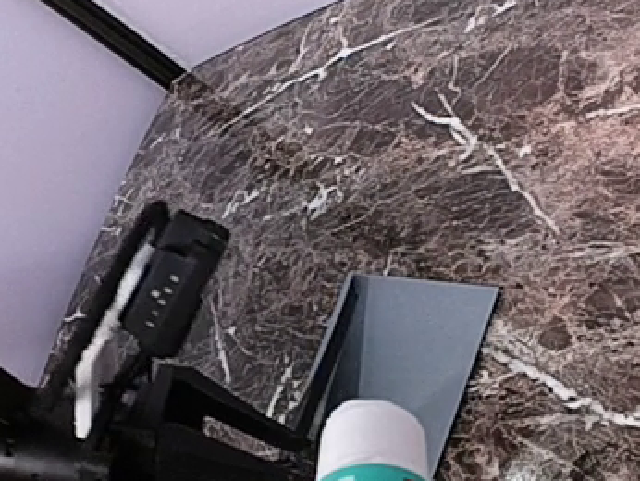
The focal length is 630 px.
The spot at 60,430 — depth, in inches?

9 inches

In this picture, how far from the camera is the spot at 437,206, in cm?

37 centimeters

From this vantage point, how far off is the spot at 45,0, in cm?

75 centimeters

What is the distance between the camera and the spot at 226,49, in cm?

80 centimeters

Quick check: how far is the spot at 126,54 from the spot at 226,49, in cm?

15 centimeters

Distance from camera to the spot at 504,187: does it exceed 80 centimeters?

No

